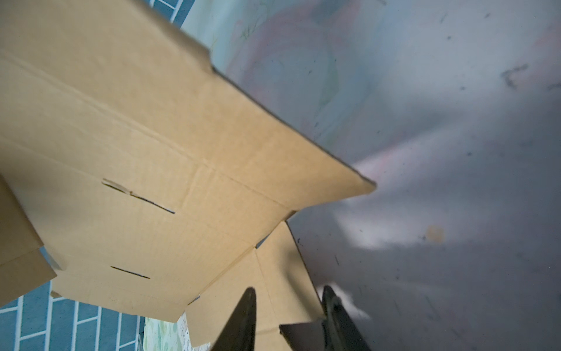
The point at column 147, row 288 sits 22.3 centimetres from the camera.
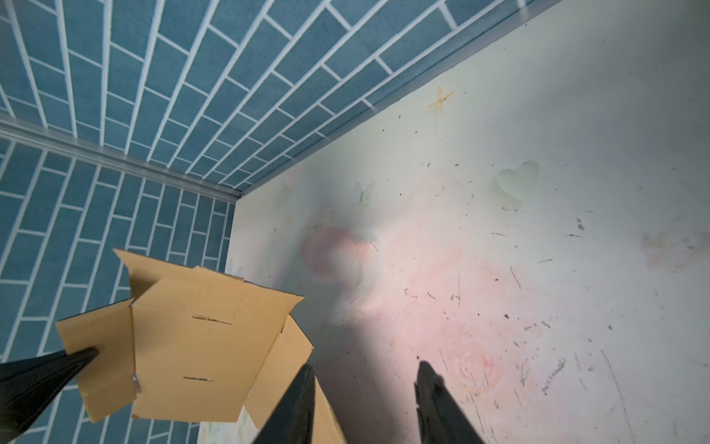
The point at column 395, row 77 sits 36.9 centimetres from the camera.
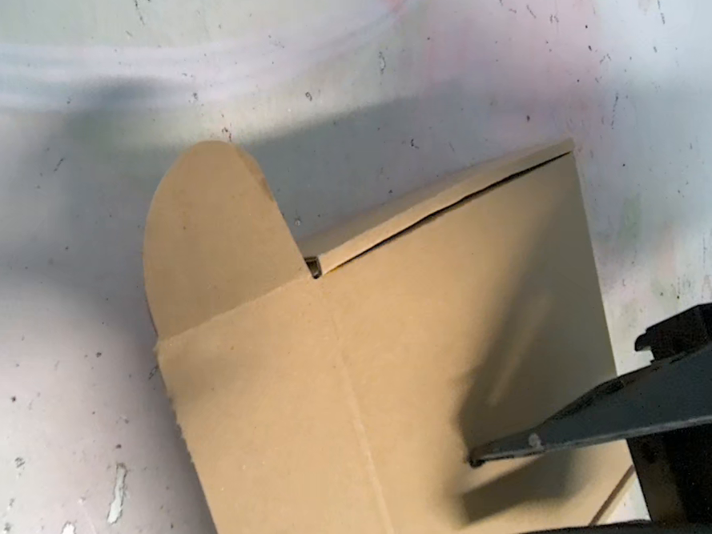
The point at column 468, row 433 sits 18.4 centimetres from the camera.
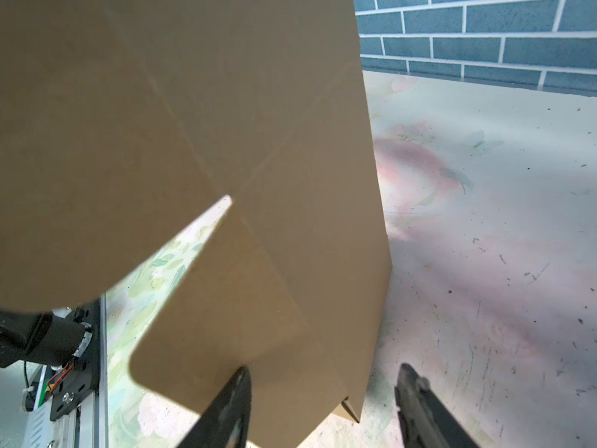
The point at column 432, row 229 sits 29.1 centimetres from the camera.
